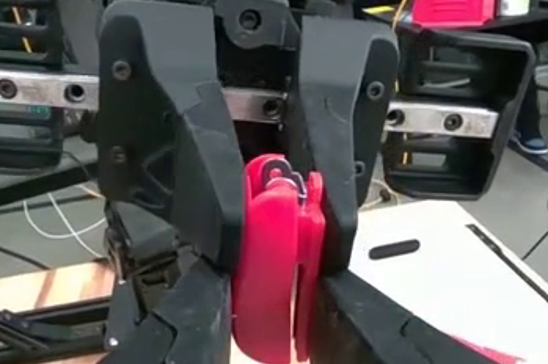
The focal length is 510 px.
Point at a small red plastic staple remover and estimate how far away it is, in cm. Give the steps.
Location: (274, 276)
Edge pixels: (266, 363), (289, 165)
Span in pixels = √((289 - 266)² + (363 - 165)²) = 199 px
Physical span ≈ 3.8 cm
Distance from the camera = focal length · physical span / span in pixels = 510 · 3.8 / 199 = 9.7 cm
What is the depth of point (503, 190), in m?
2.243
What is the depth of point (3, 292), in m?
0.676
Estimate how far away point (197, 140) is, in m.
0.109
